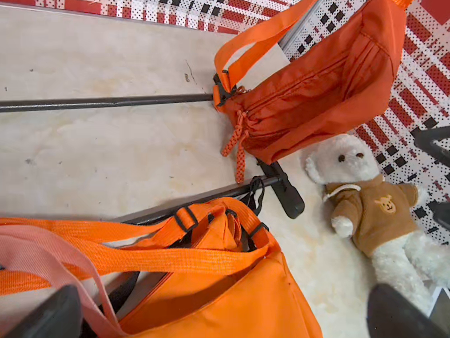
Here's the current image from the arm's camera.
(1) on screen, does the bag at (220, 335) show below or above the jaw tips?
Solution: below
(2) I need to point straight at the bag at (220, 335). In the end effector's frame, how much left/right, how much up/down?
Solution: left 0.003m / down 0.200m
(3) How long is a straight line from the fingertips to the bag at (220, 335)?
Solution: 0.228m
